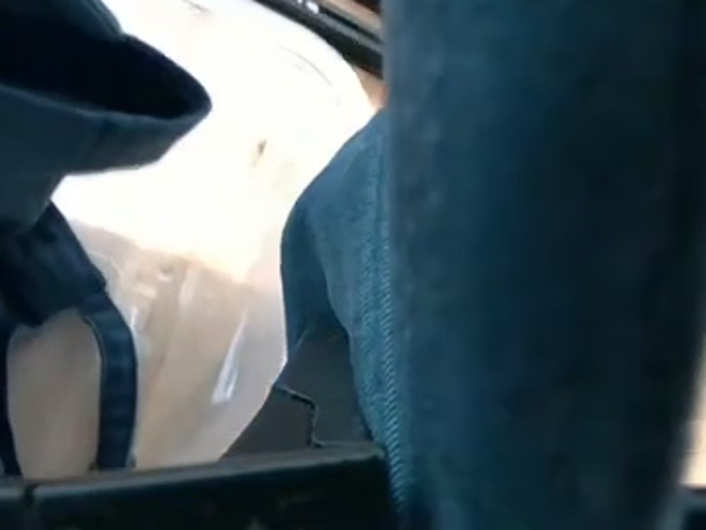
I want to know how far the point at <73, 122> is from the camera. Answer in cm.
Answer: 18.2 cm
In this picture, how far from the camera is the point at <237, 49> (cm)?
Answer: 38.0 cm
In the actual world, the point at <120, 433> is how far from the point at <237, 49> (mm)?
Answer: 232 mm
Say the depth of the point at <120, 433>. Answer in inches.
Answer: 10.4 in
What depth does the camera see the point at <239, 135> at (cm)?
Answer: 36.8 cm
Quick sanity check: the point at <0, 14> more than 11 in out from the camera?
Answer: No
